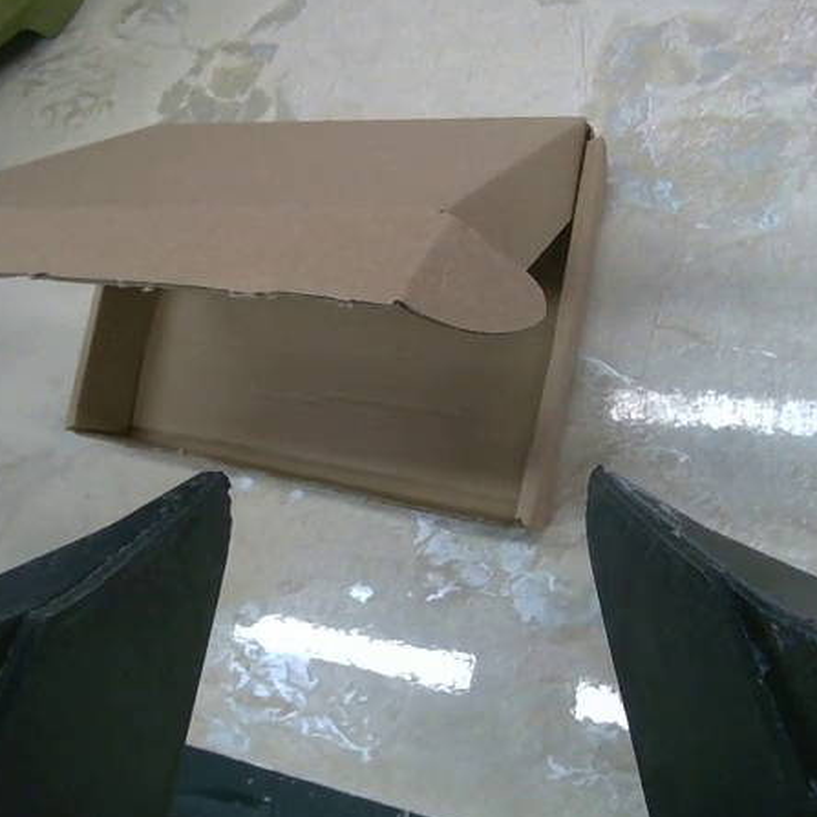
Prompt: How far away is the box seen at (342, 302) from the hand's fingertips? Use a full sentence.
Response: From the fingertips, the distance to the box comes to 1.8 inches.

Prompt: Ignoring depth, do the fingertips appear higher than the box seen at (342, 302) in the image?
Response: No.

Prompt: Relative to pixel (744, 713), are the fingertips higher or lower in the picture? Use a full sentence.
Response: The fingertips are higher in the picture.

